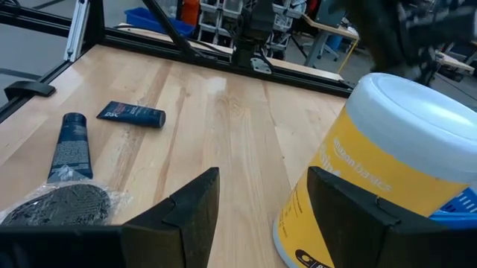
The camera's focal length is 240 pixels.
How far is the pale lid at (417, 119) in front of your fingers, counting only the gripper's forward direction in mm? 53 mm
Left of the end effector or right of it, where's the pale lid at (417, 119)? right
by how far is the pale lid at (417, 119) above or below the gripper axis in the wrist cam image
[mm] up: 11 mm
